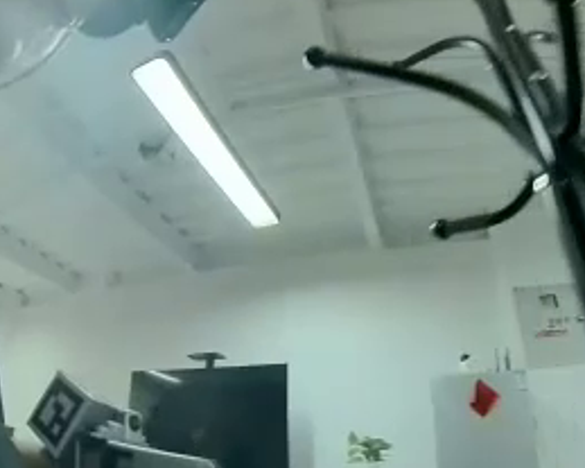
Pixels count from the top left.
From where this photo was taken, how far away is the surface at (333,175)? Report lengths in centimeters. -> The depth is 237.7 centimeters.
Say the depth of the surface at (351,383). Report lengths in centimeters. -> Approximately 213.2 centimeters.
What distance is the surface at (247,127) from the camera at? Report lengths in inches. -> I'd say 85.1 inches.
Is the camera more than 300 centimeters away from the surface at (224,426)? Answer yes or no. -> No.
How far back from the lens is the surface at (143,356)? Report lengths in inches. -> It's 119.1 inches away.
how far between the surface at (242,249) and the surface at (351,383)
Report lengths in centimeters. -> 156.8 centimeters
